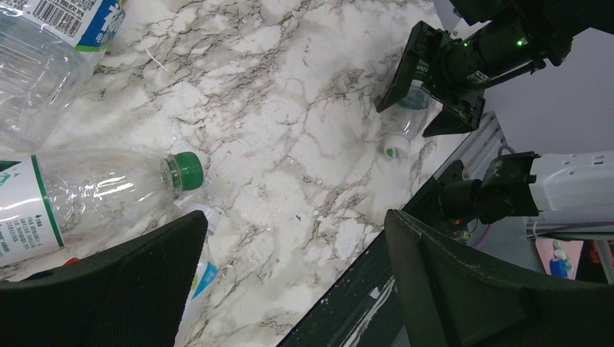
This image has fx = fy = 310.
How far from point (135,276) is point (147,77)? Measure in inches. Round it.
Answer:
About 10 inches, straight-line.
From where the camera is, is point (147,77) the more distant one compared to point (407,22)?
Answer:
No.
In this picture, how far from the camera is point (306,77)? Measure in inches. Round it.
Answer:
16 inches or so.
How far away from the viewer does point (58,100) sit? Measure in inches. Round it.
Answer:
Its depth is about 8 inches.
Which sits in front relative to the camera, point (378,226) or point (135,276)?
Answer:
The closer one is point (135,276).
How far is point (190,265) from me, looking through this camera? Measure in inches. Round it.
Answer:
It's about 5 inches away.
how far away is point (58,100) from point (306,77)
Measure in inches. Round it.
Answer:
10 inches
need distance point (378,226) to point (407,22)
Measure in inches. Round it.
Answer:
Around 15 inches.
